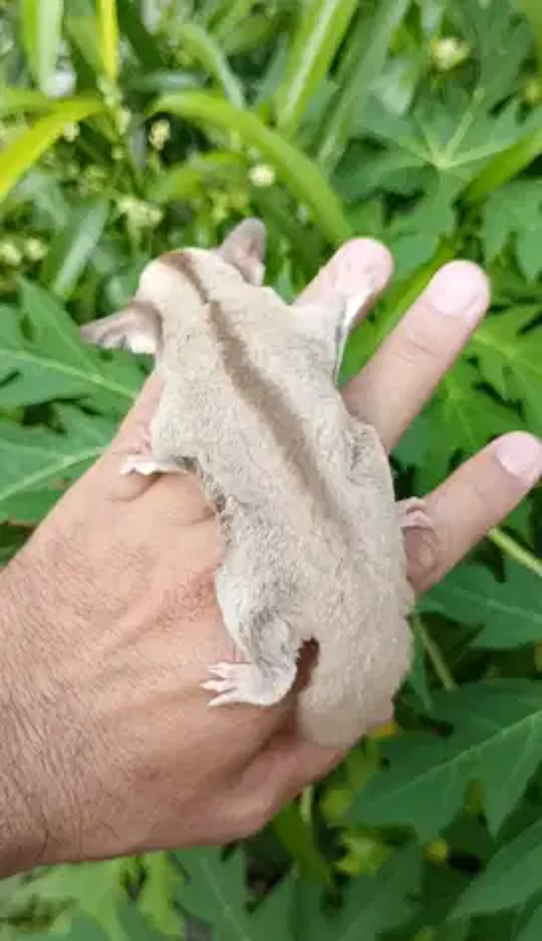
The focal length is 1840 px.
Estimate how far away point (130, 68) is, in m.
0.678
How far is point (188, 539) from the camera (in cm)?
51.0
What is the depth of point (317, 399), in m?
0.467
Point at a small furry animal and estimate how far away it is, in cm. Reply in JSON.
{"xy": [277, 479], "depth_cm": 45.5}
